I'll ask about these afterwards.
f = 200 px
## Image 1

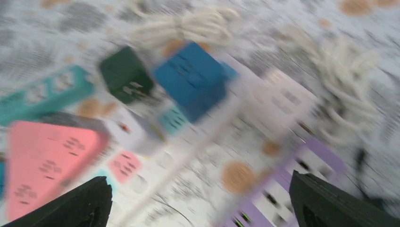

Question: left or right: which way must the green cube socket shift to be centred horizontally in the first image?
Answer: Right

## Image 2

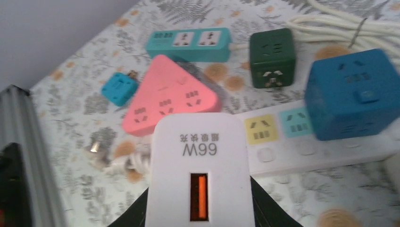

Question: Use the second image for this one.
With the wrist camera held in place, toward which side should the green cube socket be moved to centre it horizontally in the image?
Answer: Left

